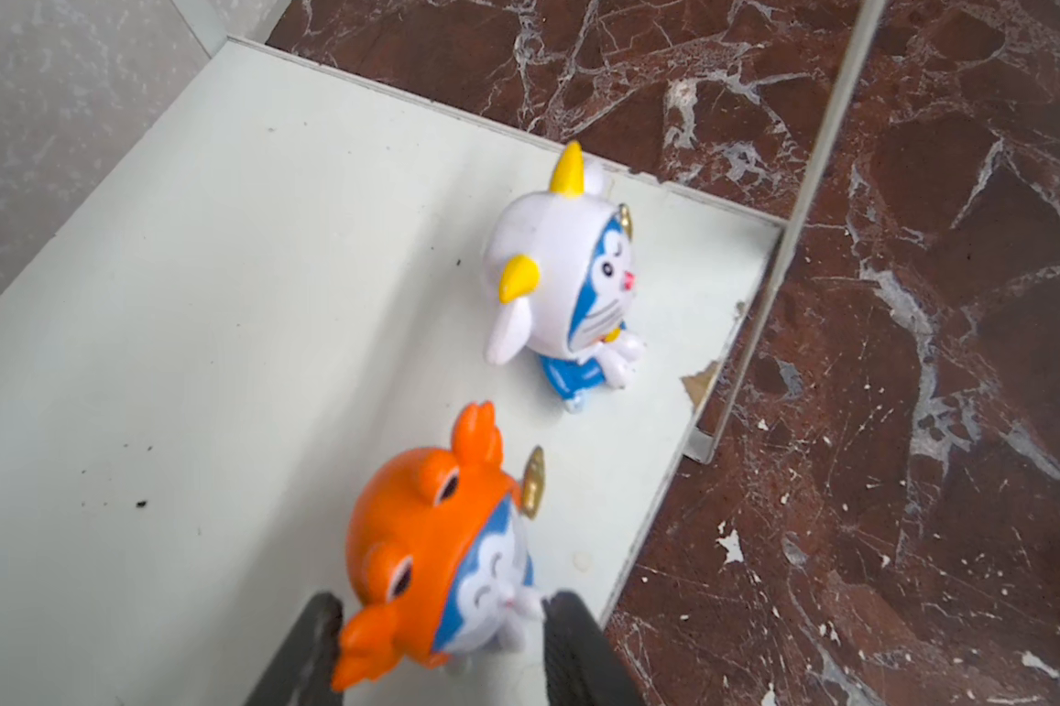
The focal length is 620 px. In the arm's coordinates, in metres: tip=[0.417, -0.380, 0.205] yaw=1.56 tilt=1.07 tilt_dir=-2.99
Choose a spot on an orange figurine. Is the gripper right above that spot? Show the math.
Orange figurine: at (431, 537)
Spot straight below the gripper: (440, 631)
Gap right in the picture ≈ 0.003 m
Gap up in the picture ≈ 0.009 m
Picture right, in the arm's axes = (cos(yaw), sin(yaw)) = (cos(1.56), sin(1.56)) = (0.011, 1.000)
Picture up, in the arm's axes = (-sin(yaw), cos(yaw)) = (-1.000, 0.011)
Move = gap right × picture right + gap up × picture up = 0.003 × (0.011, 1.000) + 0.009 × (-1.000, 0.011) = (-0.009, 0.003) m
Goal = tip + move = (0.417, -0.380) + (-0.009, 0.003) = (0.408, -0.377) m
Distance to move = √((-0.009)² + 0.003²) = 0.009 m
Lined up (within 0.02 m)? 0.009 < 0.02, so yes
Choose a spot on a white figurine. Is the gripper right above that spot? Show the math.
White figurine: at (559, 289)
Spot straight below the gripper: (440, 631)
Gap right in the picture ≈ 0.025 m
Gap up in the picture ≈ 0.044 m
Picture right, in the arm's axes = (cos(yaw), sin(yaw)) = (cos(1.56), sin(1.56)) = (0.011, 1.000)
Picture up, in the arm's axes = (-sin(yaw), cos(yaw)) = (-1.000, 0.011)
Move = gap right × picture right + gap up × picture up = 0.025 × (0.011, 1.000) + 0.044 × (-1.000, 0.011) = (-0.044, 0.025) m
Goal = tip + move = (0.417, -0.380) + (-0.044, 0.025) = (0.373, -0.355) m
Distance to move = √((-0.044)² + 0.025²) = 0.051 m
Lined up (within 0.02 m)? 0.051 ≥ 0.02, so no
